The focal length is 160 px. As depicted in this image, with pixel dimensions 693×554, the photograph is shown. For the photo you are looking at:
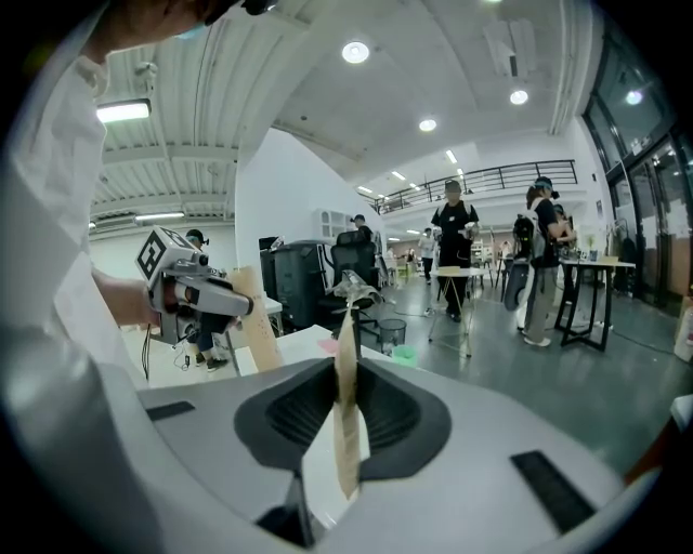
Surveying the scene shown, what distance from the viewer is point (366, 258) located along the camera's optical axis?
180.6cm

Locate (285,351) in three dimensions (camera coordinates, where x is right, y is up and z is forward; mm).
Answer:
(-257, -293, 598)

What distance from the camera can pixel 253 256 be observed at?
170.2 centimetres

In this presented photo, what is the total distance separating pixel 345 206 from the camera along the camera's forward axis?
3779 millimetres

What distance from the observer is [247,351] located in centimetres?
58.2

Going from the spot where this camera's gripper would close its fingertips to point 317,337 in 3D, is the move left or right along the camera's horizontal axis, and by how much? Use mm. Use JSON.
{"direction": "left", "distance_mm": 136}

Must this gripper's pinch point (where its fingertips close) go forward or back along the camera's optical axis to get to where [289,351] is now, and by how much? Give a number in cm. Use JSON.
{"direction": "forward", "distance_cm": 49.2}

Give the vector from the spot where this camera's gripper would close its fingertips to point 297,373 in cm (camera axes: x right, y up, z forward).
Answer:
(-2.4, -0.3, -2.1)

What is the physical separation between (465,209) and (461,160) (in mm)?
6487

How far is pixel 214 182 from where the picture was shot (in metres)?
2.375

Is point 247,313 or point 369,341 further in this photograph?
point 369,341

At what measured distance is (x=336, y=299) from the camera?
1.579 meters

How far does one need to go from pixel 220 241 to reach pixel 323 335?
519.4 cm

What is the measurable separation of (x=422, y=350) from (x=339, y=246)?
1407 millimetres

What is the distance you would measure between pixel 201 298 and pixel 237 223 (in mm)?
1879

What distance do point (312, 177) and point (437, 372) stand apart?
3.755m

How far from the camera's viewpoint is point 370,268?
5.861 ft

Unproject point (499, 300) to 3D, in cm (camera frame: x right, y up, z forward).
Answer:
(253.4, -37.3, 216.8)

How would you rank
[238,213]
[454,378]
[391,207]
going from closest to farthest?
1. [454,378]
2. [238,213]
3. [391,207]

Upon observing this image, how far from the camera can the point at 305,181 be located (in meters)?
2.962

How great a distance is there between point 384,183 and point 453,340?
8325mm

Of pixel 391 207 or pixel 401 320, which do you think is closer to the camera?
pixel 401 320

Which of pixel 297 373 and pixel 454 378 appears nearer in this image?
pixel 297 373

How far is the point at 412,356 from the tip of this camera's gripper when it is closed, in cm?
33.5

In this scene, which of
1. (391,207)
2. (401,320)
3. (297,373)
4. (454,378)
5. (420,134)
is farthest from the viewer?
(391,207)

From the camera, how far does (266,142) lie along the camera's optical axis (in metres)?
2.275

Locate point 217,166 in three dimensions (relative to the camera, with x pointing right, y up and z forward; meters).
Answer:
(-2.201, 1.868, 1.946)
